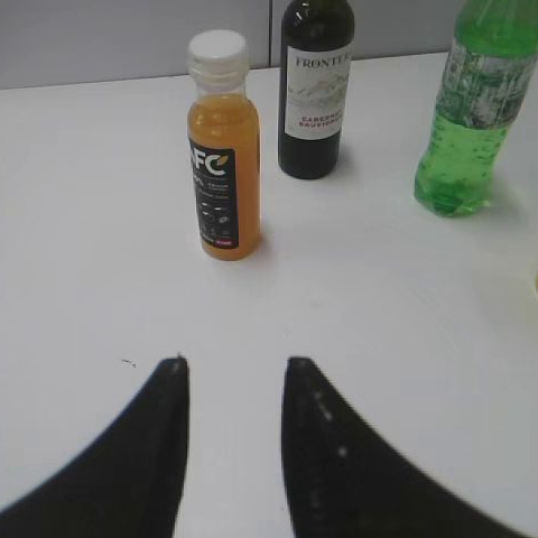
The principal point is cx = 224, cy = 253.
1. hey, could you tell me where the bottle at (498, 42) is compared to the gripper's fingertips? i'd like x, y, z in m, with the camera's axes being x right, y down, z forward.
(0.179, -0.172, 0.247)
